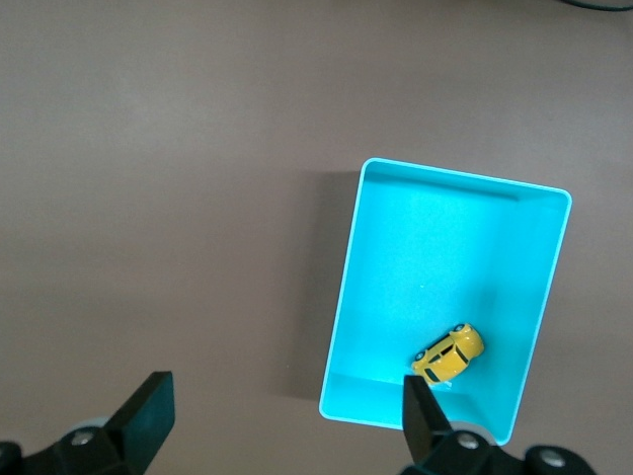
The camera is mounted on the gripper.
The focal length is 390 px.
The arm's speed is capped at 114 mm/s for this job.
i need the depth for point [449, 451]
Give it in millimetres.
100 millimetres

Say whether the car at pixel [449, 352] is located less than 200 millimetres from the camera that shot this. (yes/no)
no

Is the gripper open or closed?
The gripper is open, with its two fingers spread wide apart.

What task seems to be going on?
The robot seems to be putting a toy car into a bin or taking it out.

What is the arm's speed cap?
The arm's speed is capped at 114 mm/s.

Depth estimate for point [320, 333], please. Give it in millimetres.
571 millimetres

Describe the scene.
A bright blue rectangular bin sits on a plain grey-brown surface, with a small yellow toy car inside it near the lower end. Two dark gripper fingers reach in from the bottom edge, one of them overlapping the bin. A bit of dark cable shows in the top right corner.

